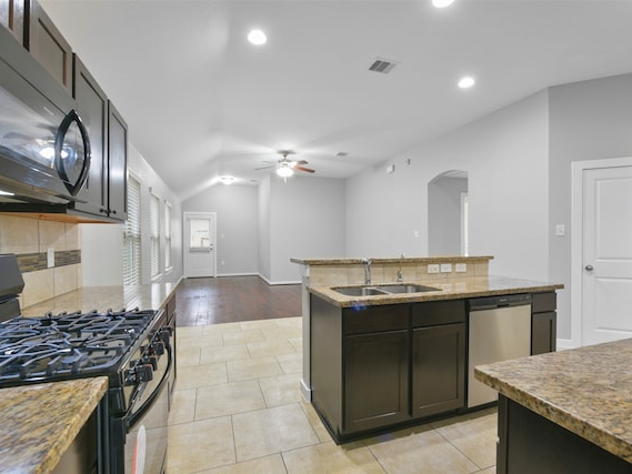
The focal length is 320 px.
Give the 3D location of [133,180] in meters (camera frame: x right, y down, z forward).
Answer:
(-2.32, -0.72, 4.15)

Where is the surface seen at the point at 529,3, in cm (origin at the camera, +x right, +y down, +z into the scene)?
(157, -171, 231)

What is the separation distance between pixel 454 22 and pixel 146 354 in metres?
3.05

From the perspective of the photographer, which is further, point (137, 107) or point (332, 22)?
point (137, 107)

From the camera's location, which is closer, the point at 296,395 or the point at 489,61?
the point at 296,395

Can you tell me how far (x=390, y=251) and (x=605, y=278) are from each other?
12.1 feet

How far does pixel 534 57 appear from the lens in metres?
3.00

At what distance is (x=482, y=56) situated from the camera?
2.98m

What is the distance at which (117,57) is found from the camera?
2.20 meters

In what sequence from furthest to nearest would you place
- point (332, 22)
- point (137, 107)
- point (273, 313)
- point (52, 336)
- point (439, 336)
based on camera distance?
point (273, 313) > point (137, 107) > point (332, 22) > point (439, 336) > point (52, 336)

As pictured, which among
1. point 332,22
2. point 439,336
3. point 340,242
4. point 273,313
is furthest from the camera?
point 340,242

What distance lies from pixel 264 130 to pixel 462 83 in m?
2.79

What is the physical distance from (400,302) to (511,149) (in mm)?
3256

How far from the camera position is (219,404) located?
2.46 meters

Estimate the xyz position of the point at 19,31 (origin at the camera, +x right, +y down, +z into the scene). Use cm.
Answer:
(-102, -71, 113)

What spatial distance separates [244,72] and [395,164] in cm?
402

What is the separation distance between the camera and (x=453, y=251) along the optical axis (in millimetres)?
5681

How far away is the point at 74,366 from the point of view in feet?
2.97

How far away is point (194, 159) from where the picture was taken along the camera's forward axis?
5.57 meters

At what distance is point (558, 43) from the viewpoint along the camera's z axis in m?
2.81

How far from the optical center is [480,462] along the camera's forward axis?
5.86ft

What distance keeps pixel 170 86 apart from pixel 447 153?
4.08 m

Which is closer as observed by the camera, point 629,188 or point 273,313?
point 629,188
